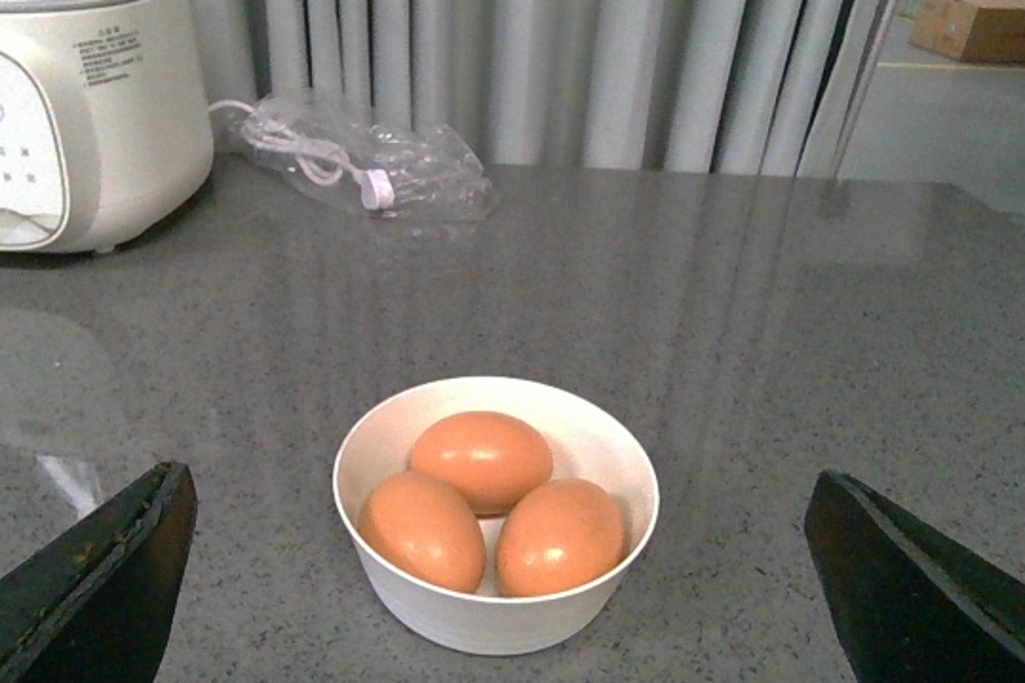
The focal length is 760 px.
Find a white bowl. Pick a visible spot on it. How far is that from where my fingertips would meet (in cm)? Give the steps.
Where the fingertips would meet: at (486, 492), depth ≈ 10.0 cm
White bowl: at (592, 446), depth ≈ 30.9 cm
Ahead = object depth − fingertip depth = 30.9 − 10.0 = 20.9 cm
Right of the fingertips ≈ 6.0 cm
Down from the fingertips ≈ 2.8 cm
Total distance = √(ahead² + right² + down²) = √(20.9² + 6.0² + 2.8²) = 21.9 cm
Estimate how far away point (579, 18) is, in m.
0.68
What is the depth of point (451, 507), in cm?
26.9
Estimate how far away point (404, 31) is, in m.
0.67
